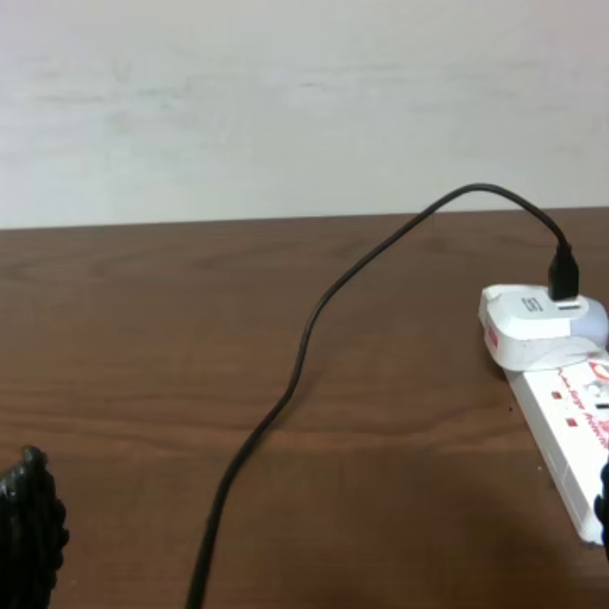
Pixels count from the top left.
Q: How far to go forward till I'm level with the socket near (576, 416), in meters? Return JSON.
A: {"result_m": 0.174}
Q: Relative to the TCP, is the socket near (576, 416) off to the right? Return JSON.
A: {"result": true}
